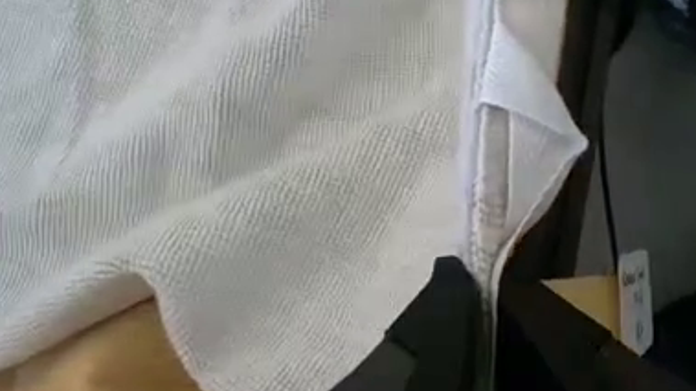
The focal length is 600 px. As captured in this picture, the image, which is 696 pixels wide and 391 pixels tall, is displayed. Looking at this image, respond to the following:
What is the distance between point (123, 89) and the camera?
22.6 centimetres

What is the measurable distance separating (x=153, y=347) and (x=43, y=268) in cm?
4.7

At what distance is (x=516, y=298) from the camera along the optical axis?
8.5 cm

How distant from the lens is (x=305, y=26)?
20.6cm

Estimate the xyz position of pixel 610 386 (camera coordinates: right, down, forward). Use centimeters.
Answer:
(2.7, 2.0, 5.9)

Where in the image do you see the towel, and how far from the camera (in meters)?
(162, 85), 0.221 meters

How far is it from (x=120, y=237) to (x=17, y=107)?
0.215 feet

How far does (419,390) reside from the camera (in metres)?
0.06

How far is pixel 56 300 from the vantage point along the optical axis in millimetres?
211

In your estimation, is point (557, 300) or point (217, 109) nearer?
point (557, 300)

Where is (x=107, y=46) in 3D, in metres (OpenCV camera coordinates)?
(-0.087, -0.055, 0.228)

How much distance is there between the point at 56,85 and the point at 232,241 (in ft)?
0.30

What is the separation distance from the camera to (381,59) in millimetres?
211

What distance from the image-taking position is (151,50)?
22.6 centimetres

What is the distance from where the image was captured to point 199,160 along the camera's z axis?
21.3 centimetres

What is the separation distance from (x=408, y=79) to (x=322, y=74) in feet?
0.10

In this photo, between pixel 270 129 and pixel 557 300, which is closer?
pixel 557 300
